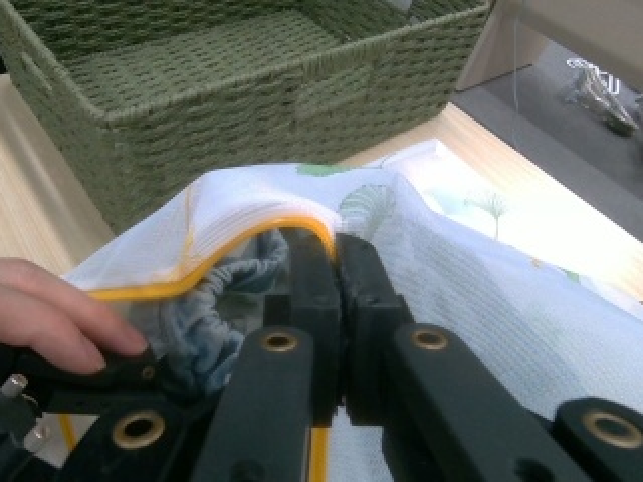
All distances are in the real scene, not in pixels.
Q: How much is the distance from the spot at (595, 189) to the spot at (83, 173)? Roughly is fine.
A: approx. 1.72 m
Q: What distance separates the spot at (595, 189) from the camera? Roughly is fine.
A: approx. 1.60 m
Q: How far off is the spot at (83, 324) from whoever took this picture? Roughly is fine.
A: approx. 0.14 m
Q: Tell me which of the spot at (641, 185) and the spot at (457, 324) is more distant from the lens.
A: the spot at (641, 185)
